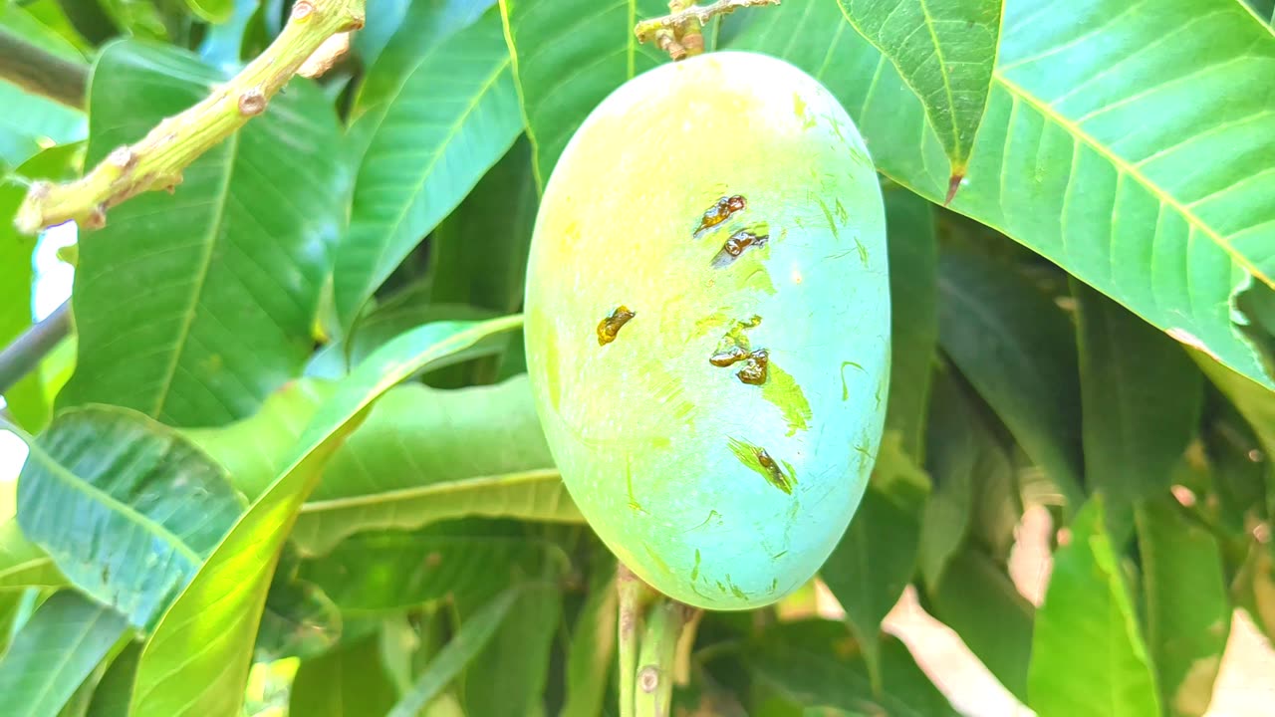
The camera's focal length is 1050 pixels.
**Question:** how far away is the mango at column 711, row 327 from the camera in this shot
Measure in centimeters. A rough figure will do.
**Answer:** 18 centimeters

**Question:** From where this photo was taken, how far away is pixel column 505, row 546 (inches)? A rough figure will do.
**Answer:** 14 inches

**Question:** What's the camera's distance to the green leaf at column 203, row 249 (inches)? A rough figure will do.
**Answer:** 12 inches

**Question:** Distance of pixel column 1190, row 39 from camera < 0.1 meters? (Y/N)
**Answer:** N

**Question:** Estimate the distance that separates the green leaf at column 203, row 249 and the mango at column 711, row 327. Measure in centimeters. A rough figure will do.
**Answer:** 18 centimeters

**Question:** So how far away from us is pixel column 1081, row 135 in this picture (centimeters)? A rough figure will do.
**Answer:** 23 centimeters

